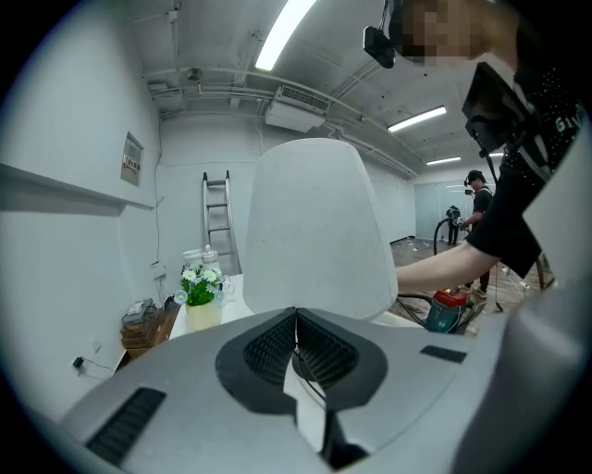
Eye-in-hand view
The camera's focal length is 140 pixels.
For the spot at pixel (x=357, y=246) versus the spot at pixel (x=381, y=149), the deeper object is the spot at pixel (x=381, y=149).
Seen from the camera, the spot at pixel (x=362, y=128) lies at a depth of 2.8 m.
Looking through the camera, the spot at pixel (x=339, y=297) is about 0.1 m away.
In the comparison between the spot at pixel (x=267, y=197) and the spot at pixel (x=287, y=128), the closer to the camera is the spot at pixel (x=267, y=197).
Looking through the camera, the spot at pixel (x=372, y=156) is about 3.6 m away.
